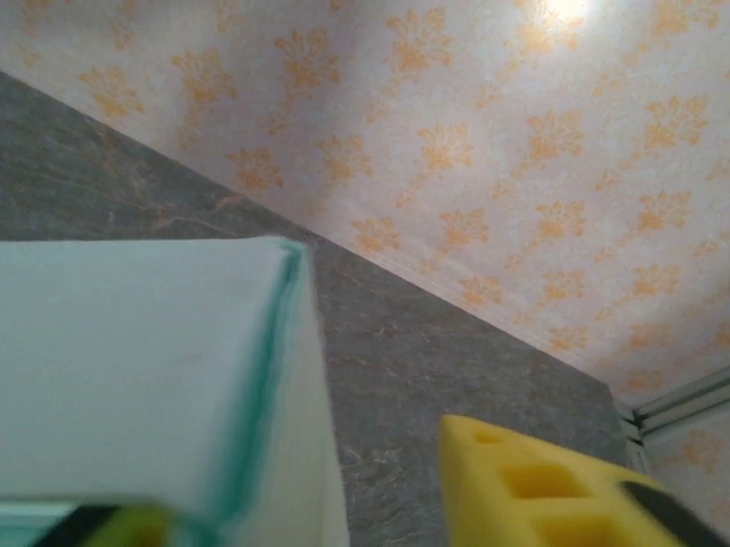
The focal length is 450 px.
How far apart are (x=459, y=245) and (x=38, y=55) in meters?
0.43

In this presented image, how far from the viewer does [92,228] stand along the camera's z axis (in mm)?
354

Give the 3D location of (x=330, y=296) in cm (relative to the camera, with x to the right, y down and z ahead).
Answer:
(-3.9, 2.7, 44.3)

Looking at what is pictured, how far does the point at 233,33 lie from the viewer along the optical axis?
361 millimetres

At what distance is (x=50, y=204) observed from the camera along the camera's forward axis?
0.35m

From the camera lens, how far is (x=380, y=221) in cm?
47.2

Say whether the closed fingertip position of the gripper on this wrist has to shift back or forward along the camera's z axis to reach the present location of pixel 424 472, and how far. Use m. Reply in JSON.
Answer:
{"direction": "forward", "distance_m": 0.284}

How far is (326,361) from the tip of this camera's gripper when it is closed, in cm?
30.6

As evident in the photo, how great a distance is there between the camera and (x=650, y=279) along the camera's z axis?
1.593 ft

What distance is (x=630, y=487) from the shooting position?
6.3cm

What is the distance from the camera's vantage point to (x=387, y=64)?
364mm

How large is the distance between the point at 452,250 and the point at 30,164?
1.293 feet

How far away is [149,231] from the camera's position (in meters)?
0.38

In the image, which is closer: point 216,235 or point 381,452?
point 381,452

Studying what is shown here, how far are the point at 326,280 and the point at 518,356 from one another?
26.2 cm

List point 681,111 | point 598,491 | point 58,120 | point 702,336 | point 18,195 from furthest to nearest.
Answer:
point 702,336, point 58,120, point 681,111, point 18,195, point 598,491

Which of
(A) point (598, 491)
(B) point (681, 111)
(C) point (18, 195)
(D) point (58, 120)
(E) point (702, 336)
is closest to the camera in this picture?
(A) point (598, 491)

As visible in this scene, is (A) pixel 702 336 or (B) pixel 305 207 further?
(A) pixel 702 336

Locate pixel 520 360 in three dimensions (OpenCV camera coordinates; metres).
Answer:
(0.185, 0.111, 0.543)

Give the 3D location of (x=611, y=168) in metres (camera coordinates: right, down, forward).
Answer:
(0.220, -0.093, 0.403)

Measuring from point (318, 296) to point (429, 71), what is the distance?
0.738 ft

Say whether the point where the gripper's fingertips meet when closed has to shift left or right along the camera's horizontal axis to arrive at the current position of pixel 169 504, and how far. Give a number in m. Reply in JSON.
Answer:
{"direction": "left", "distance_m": 0.028}

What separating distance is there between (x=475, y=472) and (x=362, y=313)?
386 mm

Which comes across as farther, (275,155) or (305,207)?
(305,207)

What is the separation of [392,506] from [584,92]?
14.35 inches

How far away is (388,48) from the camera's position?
0.36 metres

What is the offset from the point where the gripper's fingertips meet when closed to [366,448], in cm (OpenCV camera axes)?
(-0.3, 11.0, 26.9)
